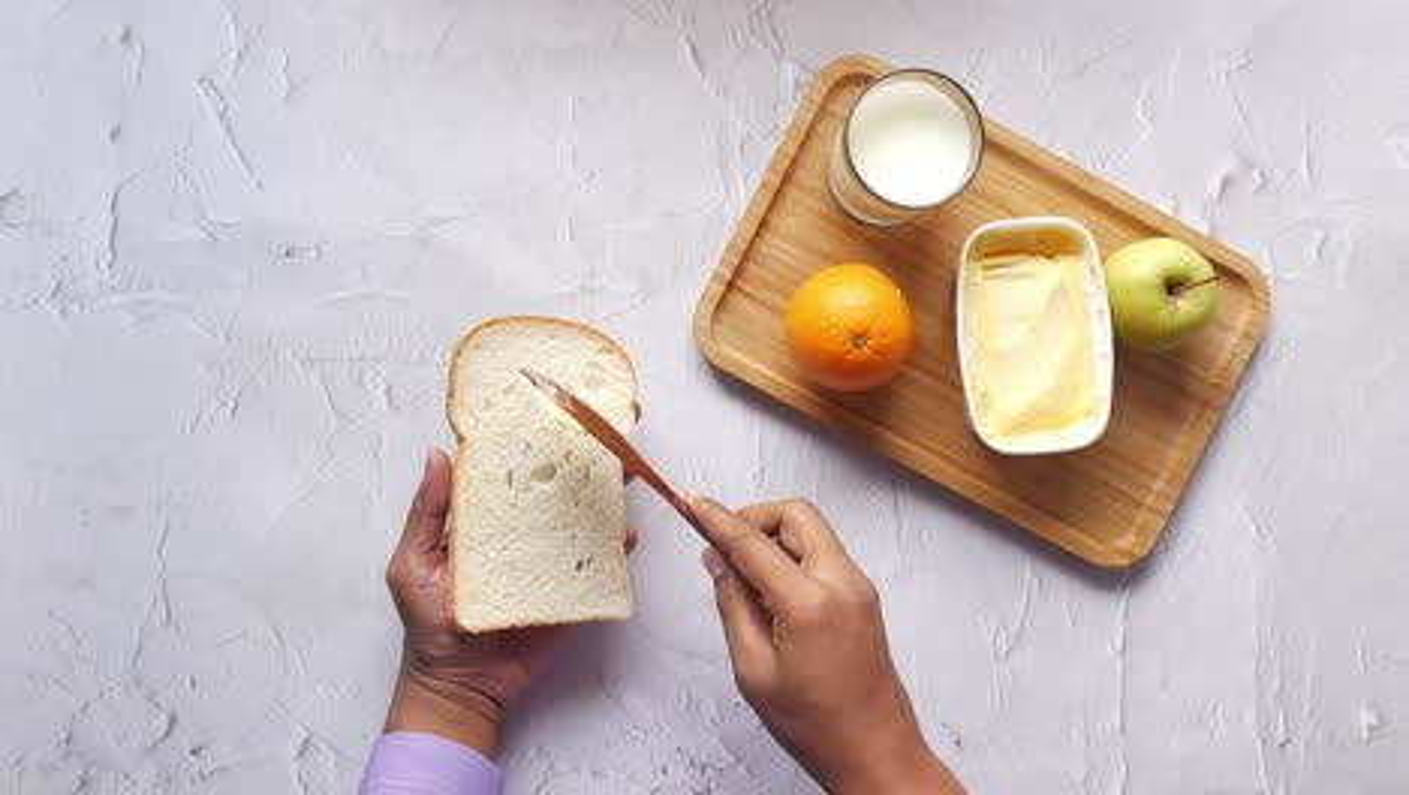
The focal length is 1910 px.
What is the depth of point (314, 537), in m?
1.072
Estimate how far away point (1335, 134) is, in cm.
112.1
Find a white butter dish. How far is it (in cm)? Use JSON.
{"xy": [1034, 335], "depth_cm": 104.3}
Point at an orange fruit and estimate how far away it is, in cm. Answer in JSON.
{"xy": [850, 326], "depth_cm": 99.7}
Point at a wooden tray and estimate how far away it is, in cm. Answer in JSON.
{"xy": [931, 395], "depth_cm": 107.3}
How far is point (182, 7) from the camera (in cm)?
108.4
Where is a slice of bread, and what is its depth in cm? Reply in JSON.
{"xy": [537, 480], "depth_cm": 102.3}
